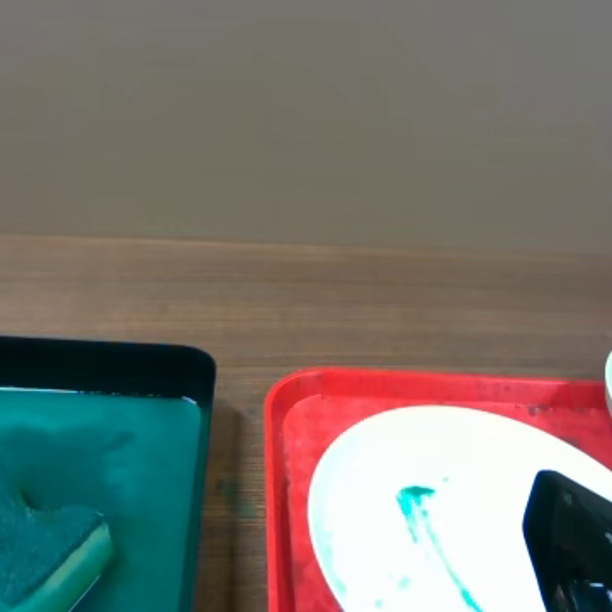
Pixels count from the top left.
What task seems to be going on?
Cleaning a stained plate
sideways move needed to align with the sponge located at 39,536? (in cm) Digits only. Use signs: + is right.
-9.3
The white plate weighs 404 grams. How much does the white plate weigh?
The white plate weighs 404 grams.
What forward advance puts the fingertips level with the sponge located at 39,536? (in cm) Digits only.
10.2
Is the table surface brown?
Yes, it's brown.
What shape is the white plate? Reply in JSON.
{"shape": "round"}
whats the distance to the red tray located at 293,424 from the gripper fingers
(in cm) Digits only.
26.7
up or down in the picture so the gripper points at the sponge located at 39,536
down
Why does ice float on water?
Ice floats because it is less dense than liquid water.
